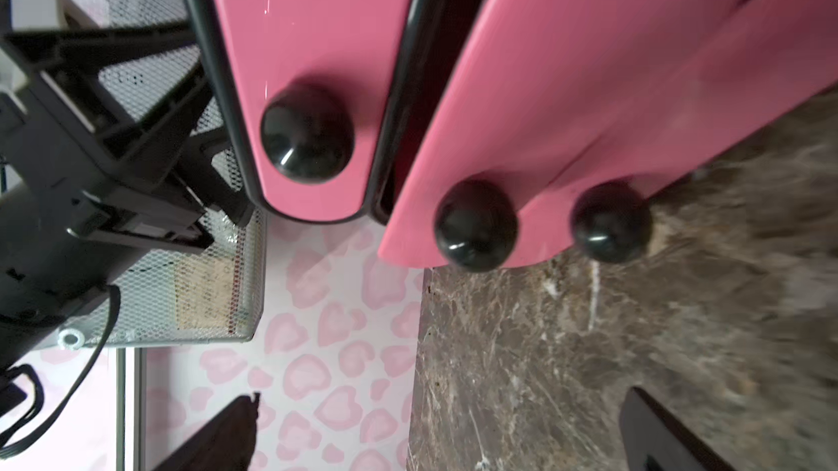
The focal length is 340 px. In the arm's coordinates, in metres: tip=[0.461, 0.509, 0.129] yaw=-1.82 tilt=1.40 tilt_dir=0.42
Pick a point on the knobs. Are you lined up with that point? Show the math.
Knobs: pixel (474, 226)
Spot straight below the gripper: (736, 413)
Gap right in the image ≈ 0.010 m (measured in the arm's xy plane; from this camera angle, the point appears left of the landing spot)
Gap up in the image ≈ 0.051 m
Image right, in the arm's axes = (cos(yaw), sin(yaw)) = (cos(-1.82), sin(-1.82)) = (-0.247, -0.969)
Image up, in the arm's axes = (-sin(yaw), cos(yaw)) = (0.969, -0.247)
Move = gap right × image right + gap up × image up = 0.010 × (-0.247, -0.969) + 0.051 × (0.969, -0.247) = (0.047, -0.022) m
Goal = tip + move = (0.461, 0.509) + (0.047, -0.022) = (0.508, 0.487) m
Distance to move = √(0.047² + (-0.022)²) = 0.052 m
Lined up (within 0.02 m)? 0.052 ≥ 0.02, so no
